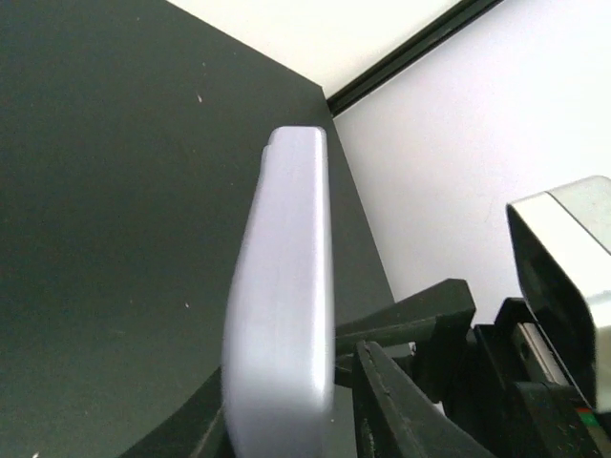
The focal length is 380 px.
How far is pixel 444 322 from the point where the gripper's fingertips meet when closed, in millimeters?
72

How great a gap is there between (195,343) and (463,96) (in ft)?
1.873

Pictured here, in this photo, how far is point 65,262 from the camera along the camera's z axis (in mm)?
265

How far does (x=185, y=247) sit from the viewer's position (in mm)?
347

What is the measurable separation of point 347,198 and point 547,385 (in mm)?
520

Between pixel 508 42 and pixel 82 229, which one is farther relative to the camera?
pixel 508 42

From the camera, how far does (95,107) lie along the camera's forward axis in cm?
33.2

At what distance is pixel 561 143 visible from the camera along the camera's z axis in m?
0.538

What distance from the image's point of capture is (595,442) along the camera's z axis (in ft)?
0.333

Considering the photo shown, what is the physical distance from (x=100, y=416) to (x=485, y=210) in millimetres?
573

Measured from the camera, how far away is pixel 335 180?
617 mm

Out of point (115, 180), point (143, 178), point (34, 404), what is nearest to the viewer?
point (34, 404)

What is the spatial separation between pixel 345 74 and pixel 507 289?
476mm

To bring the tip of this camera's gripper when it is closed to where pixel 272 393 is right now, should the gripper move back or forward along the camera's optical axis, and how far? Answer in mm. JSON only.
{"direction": "back", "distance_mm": 43}

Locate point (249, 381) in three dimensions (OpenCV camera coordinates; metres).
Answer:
(-0.008, 0.021, 0.053)

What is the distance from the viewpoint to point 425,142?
0.663 metres

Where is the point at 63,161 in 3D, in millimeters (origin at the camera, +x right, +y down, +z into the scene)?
(-191, -55, 291)

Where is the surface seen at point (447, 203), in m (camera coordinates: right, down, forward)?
(0.239, -0.047, 0.636)

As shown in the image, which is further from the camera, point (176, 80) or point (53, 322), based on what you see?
point (176, 80)

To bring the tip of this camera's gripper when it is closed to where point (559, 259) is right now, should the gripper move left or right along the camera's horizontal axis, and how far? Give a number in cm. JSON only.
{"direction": "right", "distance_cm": 5.6}

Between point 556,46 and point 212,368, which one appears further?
point 556,46

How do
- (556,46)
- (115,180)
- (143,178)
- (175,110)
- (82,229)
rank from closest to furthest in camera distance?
(82,229) → (115,180) → (143,178) → (175,110) → (556,46)

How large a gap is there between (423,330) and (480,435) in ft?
0.156

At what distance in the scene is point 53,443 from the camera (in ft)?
0.731

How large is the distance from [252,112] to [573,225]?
18.81 inches

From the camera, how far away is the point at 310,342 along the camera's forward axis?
56mm

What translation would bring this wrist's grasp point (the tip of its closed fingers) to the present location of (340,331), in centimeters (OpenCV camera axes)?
(1.3, 0.7, 5.5)
